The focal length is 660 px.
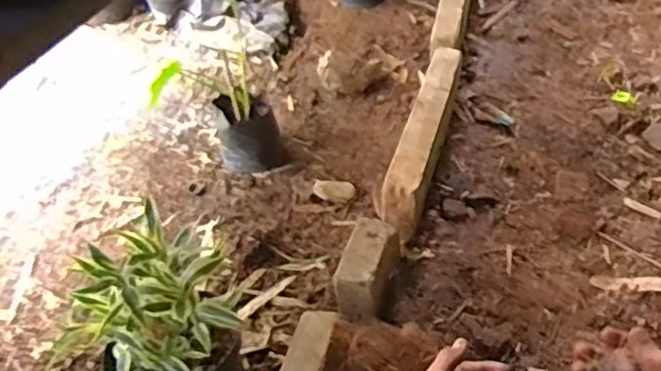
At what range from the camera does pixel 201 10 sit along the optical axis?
6.977 ft

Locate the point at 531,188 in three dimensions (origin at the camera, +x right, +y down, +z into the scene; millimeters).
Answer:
(468, 7, 1480)

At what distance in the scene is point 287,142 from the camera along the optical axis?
5.683 feet

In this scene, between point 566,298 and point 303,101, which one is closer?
point 566,298

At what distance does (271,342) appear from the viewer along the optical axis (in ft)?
4.167

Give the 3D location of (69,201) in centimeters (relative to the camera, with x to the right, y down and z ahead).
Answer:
(-58.4, 3.8, 166.7)

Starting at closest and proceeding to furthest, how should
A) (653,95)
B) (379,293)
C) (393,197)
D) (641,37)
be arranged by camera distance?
(379,293) → (393,197) → (653,95) → (641,37)

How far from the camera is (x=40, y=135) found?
6.039 feet

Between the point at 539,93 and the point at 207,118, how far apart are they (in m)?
0.885

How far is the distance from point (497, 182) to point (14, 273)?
1054mm

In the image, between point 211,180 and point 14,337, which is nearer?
point 14,337

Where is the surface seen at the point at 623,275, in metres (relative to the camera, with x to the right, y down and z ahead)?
(0.593, 0.183, 1.257)

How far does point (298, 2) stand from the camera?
2.296 metres

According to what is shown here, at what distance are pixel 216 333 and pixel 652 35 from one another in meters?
1.497

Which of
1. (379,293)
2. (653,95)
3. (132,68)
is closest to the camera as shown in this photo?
(379,293)

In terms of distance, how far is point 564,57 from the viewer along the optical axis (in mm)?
1831

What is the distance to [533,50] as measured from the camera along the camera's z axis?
1.879 meters

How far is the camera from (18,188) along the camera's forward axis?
169.9cm

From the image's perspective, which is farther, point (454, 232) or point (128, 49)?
point (128, 49)

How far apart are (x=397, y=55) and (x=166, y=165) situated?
2.524 ft

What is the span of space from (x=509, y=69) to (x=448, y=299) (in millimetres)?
836

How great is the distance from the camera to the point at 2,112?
72.49 inches

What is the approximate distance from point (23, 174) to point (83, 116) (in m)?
0.218
